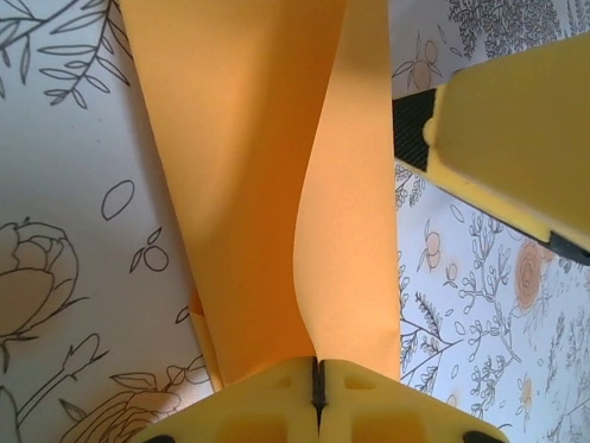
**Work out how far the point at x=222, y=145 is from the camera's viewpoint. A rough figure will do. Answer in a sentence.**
The picture puts the point at x=222, y=145 at a depth of 9 cm.

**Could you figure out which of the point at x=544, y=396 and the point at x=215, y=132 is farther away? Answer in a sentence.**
Given the point at x=544, y=396 and the point at x=215, y=132, the farther one from the lens is the point at x=544, y=396.

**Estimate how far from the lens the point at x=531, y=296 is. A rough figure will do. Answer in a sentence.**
The distance between the lens and the point at x=531, y=296 is 25 cm.

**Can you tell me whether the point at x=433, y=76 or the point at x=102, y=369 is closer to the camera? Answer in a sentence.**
Comparing the point at x=433, y=76 with the point at x=102, y=369, the nearer to the camera is the point at x=102, y=369.

